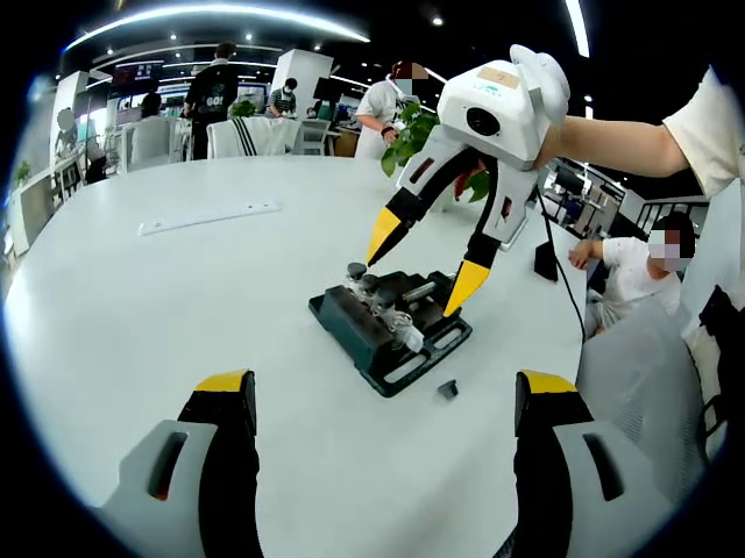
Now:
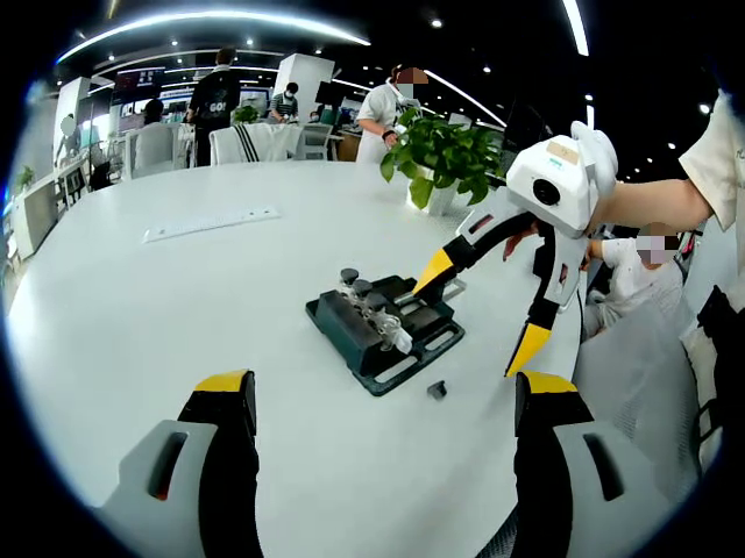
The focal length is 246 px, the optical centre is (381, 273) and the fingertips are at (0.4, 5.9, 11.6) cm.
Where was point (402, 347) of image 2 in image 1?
[413, 345]
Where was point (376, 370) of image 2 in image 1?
[385, 369]
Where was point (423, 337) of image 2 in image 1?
[431, 335]
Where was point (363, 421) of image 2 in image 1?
[369, 421]
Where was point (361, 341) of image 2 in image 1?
[371, 339]
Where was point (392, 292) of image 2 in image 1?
[399, 288]
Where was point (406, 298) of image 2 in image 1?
[414, 294]
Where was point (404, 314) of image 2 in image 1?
[413, 311]
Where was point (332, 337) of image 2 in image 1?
[338, 335]
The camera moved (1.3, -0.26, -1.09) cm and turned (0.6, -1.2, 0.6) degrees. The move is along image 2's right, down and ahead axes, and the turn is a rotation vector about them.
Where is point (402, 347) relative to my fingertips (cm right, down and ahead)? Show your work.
Match in image 1: (413, 345)
Lens distortion: small
With the camera's turn undone = (413, 345) rotated by (-0.6, 1.2, -0.6) degrees = (419, 348)
Parallax in x = 419 - 402 = 17 px
Pixels from centre = 419 - 381 = 38 px
Depth = (focal length * move right - pixels from centre * move ahead) / parallax = (246 * 1.3 - 38 * (-1.09)) / 17 = (319.8 - (-41.42)) / 17 = 361.22 / 17 = 21.2 cm
Right of the camera ~ 1.8 cm
Down from the camera ~ 6.6 cm
Offset = (right, down, depth) - fingertips = (1.8, 6.6, 21.2) - (0.4, 5.9, 11.6) = (1.4, 0.7, 9.6) cm
Is that point where the fingertips would close? no
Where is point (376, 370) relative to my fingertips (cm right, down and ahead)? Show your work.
Match in image 1: (385, 369)
Lens distortion: small
With the camera's turn undone = (385, 369) rotated by (-0.6, 1.2, -0.6) degrees = (391, 372)
Parallax in x = 391 - 376 = 15 px
Pixels from centre = 391 - 381 = 10 px
Depth = (focal length * move right - pixels from centre * move ahead) / parallax = (246 * 1.3 - 10 * (-1.09)) / 15 = (319.8 - (-10.9)) / 15 = 330.7 / 15 = 22.0 cm
Right of the camera ~ -0.5 cm
Down from the camera ~ 9.2 cm
Offset = (right, down, depth) - fingertips = (-0.5, 9.2, 22.0) - (0.4, 5.9, 11.6) = (-0.9, 3.3, 10.4) cm
Is that point where the fingertips would close? no
